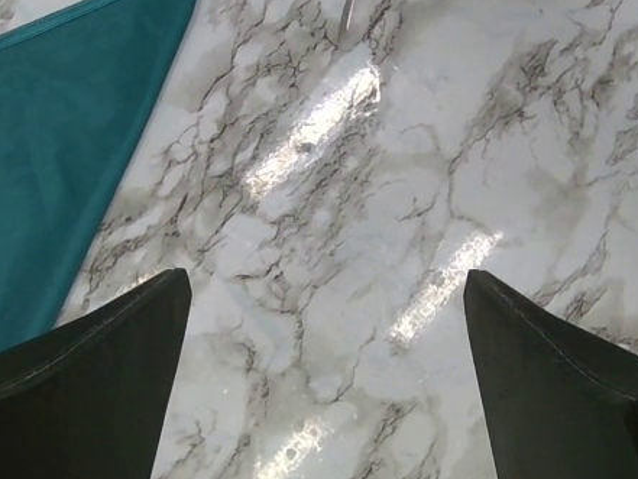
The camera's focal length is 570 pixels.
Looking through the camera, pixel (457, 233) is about 38 centimetres away.
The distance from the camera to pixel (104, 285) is 34 centimetres.
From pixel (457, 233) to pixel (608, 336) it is 13 centimetres.
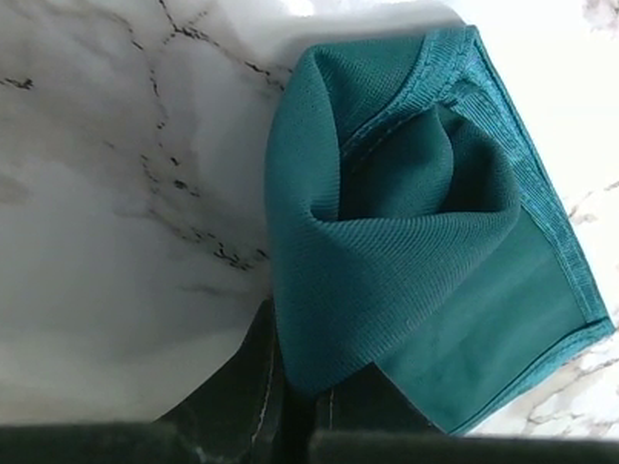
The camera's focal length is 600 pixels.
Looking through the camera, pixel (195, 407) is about 8 centimetres away.
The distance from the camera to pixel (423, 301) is 11 centimetres.
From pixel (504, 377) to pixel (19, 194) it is 19 centimetres.
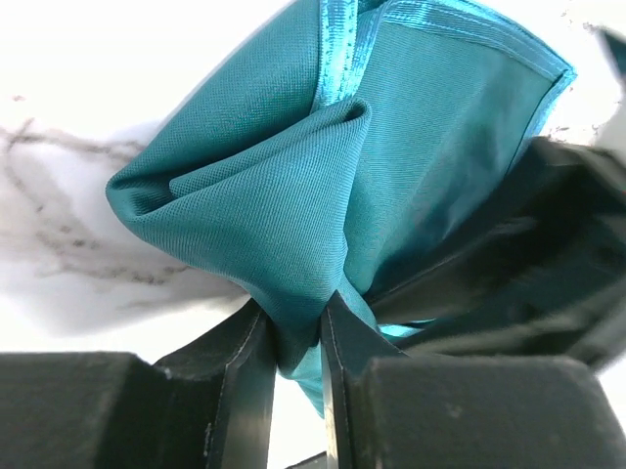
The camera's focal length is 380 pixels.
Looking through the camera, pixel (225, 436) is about 6 centimetres away.
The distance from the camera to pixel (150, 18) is 8 centimetres.
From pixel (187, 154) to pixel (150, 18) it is 3 centimetres.
